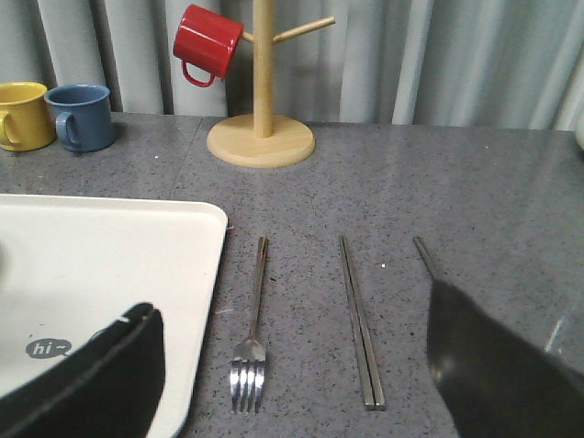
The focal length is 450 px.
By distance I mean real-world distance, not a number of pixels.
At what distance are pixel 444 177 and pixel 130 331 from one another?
1.727 ft

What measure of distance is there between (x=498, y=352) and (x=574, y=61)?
2.357 feet

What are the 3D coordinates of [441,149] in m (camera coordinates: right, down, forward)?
(0.208, -0.097, 0.631)

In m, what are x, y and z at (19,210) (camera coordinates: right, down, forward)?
(-0.280, -0.009, 0.468)

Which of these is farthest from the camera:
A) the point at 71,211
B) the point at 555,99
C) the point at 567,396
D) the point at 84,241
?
the point at 555,99

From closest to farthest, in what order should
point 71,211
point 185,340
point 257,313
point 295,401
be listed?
point 295,401 < point 185,340 < point 257,313 < point 71,211

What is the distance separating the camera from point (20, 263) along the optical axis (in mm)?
405

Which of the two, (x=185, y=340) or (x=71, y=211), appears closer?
(x=185, y=340)

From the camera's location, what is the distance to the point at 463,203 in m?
0.521

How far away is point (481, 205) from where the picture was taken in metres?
0.520

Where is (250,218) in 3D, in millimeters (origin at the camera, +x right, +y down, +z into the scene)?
(-44, -1, 480)

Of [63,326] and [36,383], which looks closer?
[36,383]

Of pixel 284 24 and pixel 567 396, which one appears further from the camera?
pixel 284 24

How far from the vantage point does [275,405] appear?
30.9 cm

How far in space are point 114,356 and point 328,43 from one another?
0.629 m

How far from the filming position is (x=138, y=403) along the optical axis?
0.327ft

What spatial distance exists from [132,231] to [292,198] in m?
0.174

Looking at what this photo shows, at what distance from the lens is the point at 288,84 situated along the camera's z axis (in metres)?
0.684

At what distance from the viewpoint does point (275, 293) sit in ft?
1.287

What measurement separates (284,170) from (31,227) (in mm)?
281

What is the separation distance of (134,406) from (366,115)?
2.115 ft

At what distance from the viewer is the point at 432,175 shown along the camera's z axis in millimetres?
570

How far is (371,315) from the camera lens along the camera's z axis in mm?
377
